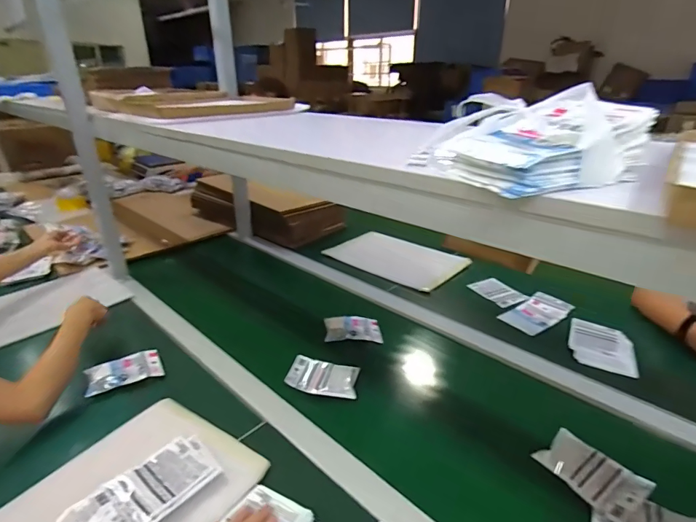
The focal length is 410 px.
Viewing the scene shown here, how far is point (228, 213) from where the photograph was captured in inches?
67.89

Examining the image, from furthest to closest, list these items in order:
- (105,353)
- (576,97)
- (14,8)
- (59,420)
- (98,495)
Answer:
(14,8), (105,353), (59,420), (98,495), (576,97)

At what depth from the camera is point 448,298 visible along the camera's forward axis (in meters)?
1.089

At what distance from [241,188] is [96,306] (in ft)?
2.130

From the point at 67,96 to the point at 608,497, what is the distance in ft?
4.244

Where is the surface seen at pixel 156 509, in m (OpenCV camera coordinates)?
(-0.253, 0.328, 0.543)

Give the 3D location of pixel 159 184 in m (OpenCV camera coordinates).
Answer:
(-0.899, -0.363, 1.957)

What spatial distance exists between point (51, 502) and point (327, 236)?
3.408 ft

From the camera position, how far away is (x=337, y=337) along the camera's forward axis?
3.042ft

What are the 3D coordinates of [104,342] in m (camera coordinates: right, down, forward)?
(-0.501, 0.167, 0.844)

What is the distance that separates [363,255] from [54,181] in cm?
182.7

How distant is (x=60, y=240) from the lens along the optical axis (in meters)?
1.167

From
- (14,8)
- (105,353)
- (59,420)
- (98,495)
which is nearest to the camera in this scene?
(98,495)

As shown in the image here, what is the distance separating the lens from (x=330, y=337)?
0.925 metres

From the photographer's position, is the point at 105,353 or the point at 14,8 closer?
the point at 105,353

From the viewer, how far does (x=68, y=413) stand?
0.750m

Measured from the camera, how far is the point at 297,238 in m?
1.397

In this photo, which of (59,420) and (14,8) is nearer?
(59,420)

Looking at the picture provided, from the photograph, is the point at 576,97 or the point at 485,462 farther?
the point at 485,462

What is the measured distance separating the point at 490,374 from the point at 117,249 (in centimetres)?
105.4

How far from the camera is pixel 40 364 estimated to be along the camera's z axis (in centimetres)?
74.2

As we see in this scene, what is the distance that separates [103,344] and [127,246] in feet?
2.194

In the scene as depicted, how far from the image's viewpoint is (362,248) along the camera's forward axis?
1315 mm
